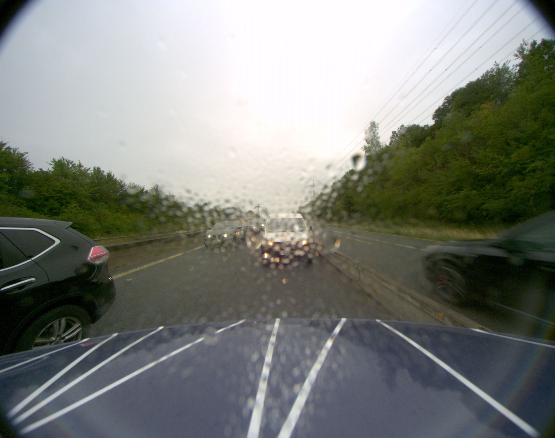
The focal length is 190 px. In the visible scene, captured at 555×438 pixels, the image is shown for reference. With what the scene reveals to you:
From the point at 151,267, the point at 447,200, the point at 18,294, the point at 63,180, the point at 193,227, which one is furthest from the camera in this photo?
the point at 193,227

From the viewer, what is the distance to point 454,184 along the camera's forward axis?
16.0 metres

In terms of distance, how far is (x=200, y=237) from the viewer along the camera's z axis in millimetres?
15132

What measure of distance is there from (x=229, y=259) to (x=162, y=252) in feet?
13.0

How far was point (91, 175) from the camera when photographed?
126ft

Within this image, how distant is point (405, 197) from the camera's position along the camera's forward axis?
749 inches

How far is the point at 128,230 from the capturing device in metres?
35.5

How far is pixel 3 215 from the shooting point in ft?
67.5

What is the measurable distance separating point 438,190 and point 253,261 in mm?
15855

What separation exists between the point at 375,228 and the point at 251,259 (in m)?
17.7

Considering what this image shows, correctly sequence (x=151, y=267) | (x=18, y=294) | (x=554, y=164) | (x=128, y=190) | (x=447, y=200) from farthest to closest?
(x=128, y=190) → (x=447, y=200) → (x=554, y=164) → (x=151, y=267) → (x=18, y=294)

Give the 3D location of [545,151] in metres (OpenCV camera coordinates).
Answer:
(13.51, -3.55, 9.88)

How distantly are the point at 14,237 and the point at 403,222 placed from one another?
76.0 feet

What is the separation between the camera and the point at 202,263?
7.80 meters

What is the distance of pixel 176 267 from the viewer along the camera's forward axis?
24.4 ft

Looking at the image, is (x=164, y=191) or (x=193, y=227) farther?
(x=193, y=227)

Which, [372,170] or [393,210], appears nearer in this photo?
[393,210]

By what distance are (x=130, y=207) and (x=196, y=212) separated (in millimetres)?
32871

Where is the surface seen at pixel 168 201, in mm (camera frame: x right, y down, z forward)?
(-30220, -5286, 53681)

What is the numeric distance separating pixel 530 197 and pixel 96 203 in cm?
5416

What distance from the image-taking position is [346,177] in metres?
53.5

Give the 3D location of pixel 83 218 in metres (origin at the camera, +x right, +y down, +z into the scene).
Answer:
(-27.92, -0.32, 27.95)

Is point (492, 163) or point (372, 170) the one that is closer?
point (492, 163)
